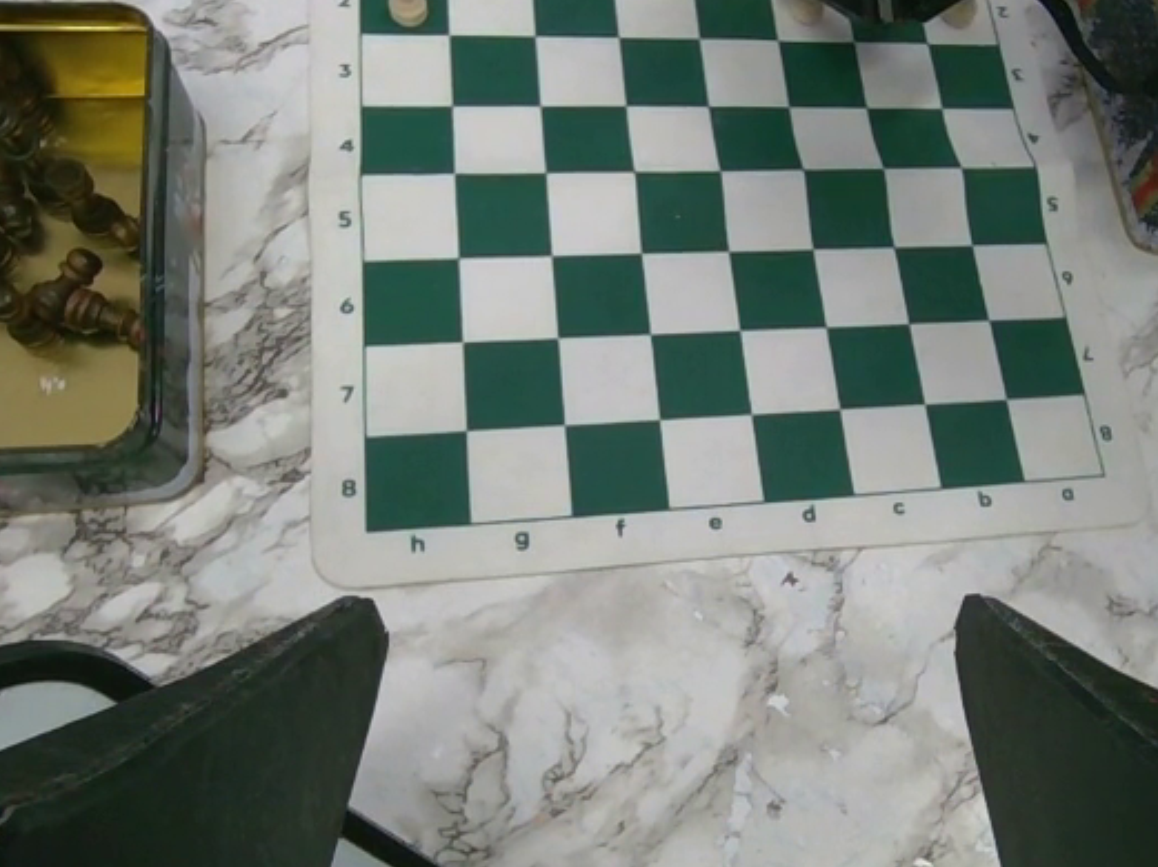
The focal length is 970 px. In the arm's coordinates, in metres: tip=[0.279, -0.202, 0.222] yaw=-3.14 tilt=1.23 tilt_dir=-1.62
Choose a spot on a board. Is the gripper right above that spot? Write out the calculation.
Board: at (707, 330)
Where the gripper would land: (603, 751)
Offset right in the image ≈ 0.036 m
Offset up in the image ≈ 0.167 m
Image right, in the arm's axes = (cos(yaw), sin(yaw)) = (cos(-3.14), sin(-3.14)) = (-1.000, -0.002)
Image up, in the arm's axes = (-sin(yaw), cos(yaw)) = (0.002, -1.000)
Move = offset right · image right + offset up · image up = 0.036 · (-1.000, -0.002) + 0.167 · (0.002, -1.000) = (-0.036, -0.167) m
New position = tip + move = (0.279, -0.202) + (-0.036, -0.167) = (0.243, -0.369) m
Length of the move = √((-0.036)² + (-0.167)²) = 0.171 m
Lined up (within 0.02 m)? 0.171 ≥ 0.02, so no
